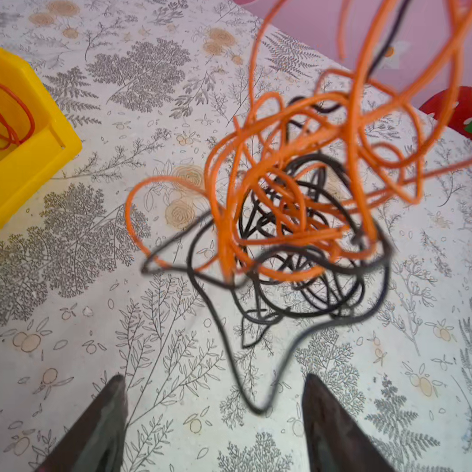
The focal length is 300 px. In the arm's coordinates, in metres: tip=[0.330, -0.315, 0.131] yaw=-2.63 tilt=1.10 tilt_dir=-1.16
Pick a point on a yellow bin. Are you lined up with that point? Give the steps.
Yellow bin: at (52, 134)
Spot straight below the gripper: (177, 419)
Gap right in the picture ≈ -0.114 m
Gap up in the picture ≈ 0.173 m
Picture right, in the arm's axes = (cos(yaw), sin(yaw)) = (cos(-2.63), sin(-2.63)) = (-0.872, -0.490)
Picture up, in the arm's axes = (-sin(yaw), cos(yaw)) = (0.490, -0.872)
Move = gap right × picture right + gap up × picture up = -0.114 × (-0.872, -0.490) + 0.173 × (0.490, -0.872) = (0.184, -0.095) m
Goal = tip + move = (0.330, -0.315) + (0.184, -0.095) = (0.514, -0.410) m
Length of the move = √(0.184² + (-0.095)²) = 0.207 m
Lined up (within 0.02 m)? 0.207 ≥ 0.02, so no
